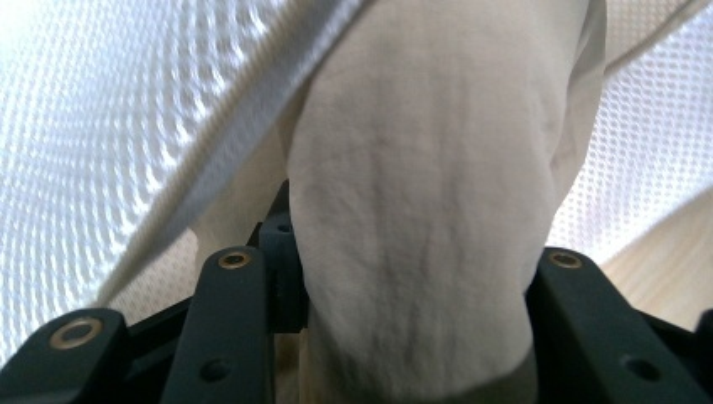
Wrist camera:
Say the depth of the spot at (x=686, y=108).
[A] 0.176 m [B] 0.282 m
A
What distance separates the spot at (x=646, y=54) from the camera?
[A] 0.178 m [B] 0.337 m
A
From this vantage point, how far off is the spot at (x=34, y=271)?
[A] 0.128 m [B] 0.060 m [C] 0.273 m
A
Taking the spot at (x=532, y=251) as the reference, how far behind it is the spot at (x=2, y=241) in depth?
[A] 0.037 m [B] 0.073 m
B
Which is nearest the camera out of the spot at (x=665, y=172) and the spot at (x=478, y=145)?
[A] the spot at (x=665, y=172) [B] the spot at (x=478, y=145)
B
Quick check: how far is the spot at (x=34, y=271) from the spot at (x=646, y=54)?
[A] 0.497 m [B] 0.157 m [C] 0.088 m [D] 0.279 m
D
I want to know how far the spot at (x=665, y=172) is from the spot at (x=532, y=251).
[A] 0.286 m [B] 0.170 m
B
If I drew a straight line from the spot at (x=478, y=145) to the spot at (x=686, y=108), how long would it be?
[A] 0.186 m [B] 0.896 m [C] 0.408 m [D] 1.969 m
A
